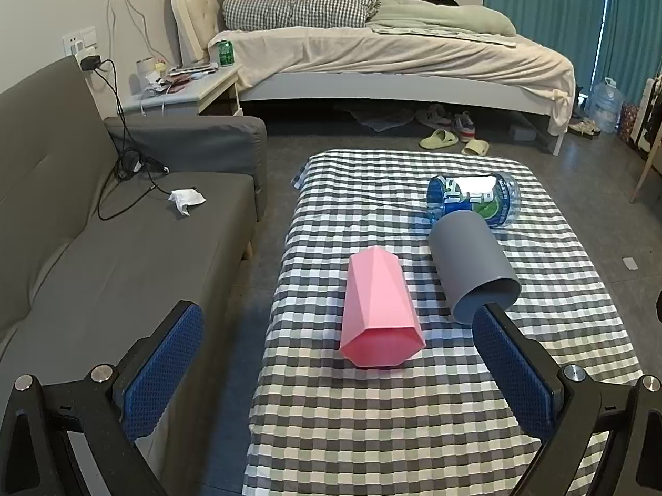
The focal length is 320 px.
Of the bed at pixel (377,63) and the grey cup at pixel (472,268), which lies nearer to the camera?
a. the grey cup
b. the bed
a.
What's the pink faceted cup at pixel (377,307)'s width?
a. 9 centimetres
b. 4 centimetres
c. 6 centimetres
c.
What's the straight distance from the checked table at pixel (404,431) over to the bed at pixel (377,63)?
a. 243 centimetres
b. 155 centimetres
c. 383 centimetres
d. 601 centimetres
b.
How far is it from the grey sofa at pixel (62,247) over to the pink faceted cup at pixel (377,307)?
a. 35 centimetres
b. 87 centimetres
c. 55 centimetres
b.
